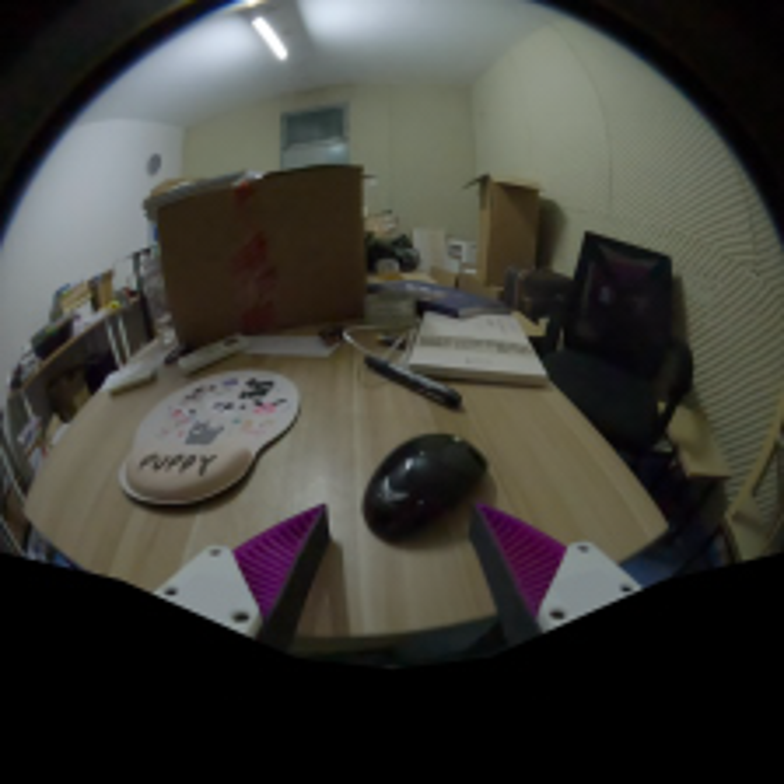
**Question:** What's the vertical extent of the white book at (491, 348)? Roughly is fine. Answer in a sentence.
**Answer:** I'd say 2 cm.

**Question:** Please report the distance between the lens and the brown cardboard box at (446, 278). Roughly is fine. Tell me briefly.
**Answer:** Close to 268 cm.

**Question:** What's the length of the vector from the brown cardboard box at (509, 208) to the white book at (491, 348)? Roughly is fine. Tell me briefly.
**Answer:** Around 187 cm, point to point.

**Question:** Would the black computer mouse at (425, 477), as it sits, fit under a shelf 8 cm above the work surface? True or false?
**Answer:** true

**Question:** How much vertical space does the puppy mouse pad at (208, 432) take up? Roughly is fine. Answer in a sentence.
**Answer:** It stands 2 cm high.

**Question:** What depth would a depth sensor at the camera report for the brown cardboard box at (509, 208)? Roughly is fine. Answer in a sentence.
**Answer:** The depth is 170 cm.

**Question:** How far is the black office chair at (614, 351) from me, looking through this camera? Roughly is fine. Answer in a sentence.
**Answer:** The camera is 101 cm from the black office chair at (614, 351).

